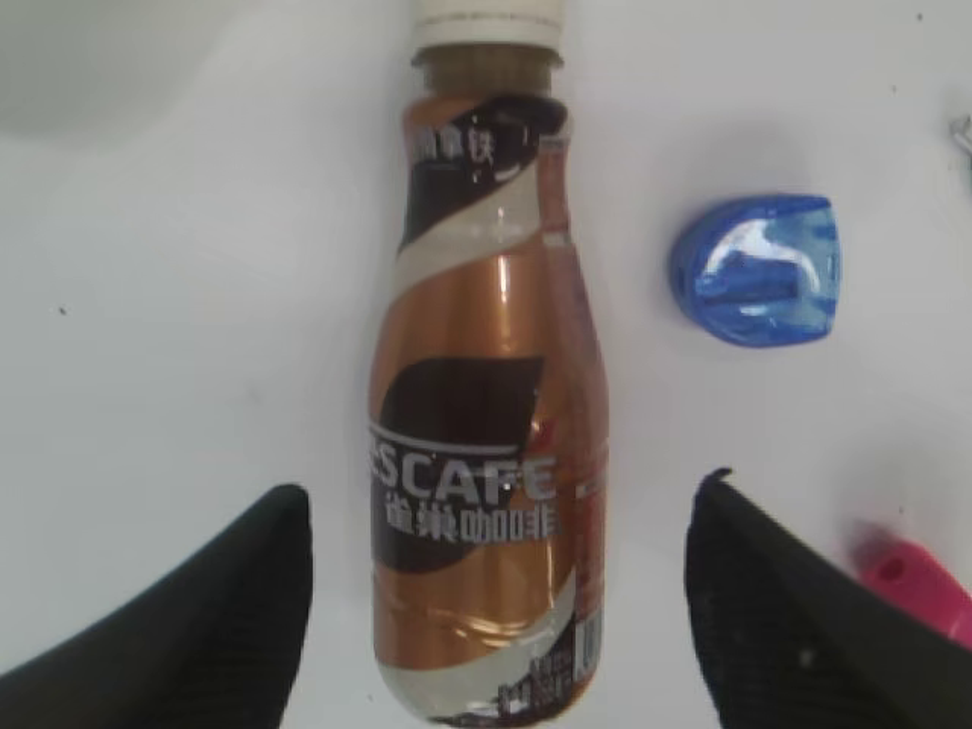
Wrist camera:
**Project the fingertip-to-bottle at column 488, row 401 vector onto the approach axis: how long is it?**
approximately 0.037 m

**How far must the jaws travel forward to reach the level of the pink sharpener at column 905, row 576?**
approximately 0.064 m

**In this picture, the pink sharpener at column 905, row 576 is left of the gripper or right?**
right

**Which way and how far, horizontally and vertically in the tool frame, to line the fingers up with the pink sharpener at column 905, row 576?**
0.109 m to the right, then 0.058 m down

